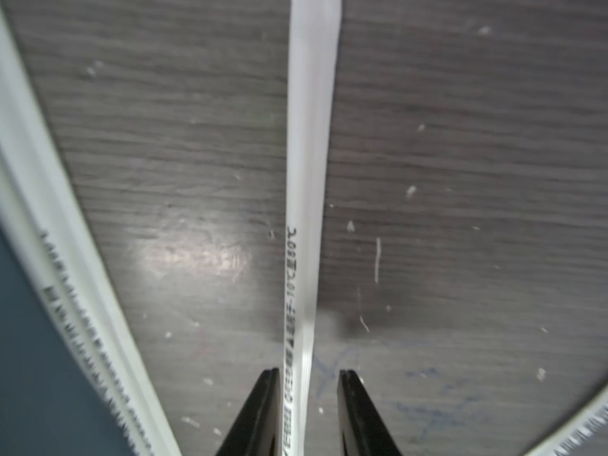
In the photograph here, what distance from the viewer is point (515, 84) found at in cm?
6.8

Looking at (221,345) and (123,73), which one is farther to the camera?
(221,345)

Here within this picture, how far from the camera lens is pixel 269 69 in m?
0.071

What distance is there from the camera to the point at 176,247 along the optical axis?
92mm

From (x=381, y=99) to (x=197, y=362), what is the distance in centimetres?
11.3

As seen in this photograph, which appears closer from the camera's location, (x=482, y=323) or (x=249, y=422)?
(x=249, y=422)

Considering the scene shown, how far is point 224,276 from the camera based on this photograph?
3.77 inches

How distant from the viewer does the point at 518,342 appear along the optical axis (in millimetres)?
102

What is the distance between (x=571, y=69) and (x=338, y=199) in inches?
2.68

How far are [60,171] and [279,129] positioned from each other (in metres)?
0.065

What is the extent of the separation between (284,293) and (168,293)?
0.136 ft

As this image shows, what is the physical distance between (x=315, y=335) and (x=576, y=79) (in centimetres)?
10.8

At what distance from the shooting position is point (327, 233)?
0.088 m

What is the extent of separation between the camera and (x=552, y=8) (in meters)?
0.062

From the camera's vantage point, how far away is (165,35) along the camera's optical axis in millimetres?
69

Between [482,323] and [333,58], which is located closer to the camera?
[333,58]

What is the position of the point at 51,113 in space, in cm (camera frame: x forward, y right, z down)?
(7.7, -6.8, -2.9)

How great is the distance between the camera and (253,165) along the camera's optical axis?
0.264 feet

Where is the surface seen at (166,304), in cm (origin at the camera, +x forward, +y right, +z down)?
(10.1, -5.0, 2.6)

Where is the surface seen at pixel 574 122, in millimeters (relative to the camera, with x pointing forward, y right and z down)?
(71, 75, -27)

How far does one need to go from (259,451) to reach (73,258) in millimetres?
79
